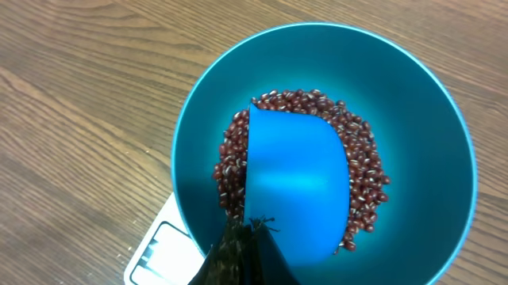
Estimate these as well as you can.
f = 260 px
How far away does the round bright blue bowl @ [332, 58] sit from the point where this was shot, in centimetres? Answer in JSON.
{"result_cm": 17.5}
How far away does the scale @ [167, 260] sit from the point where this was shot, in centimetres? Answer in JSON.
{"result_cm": 20.5}
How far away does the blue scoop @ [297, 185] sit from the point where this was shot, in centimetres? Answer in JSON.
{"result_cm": 10.5}
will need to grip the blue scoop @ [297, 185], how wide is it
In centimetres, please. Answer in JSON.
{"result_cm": 4.5}
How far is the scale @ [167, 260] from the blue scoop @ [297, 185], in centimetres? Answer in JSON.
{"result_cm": 15.4}
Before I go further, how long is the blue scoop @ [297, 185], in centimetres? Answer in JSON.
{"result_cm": 7.2}
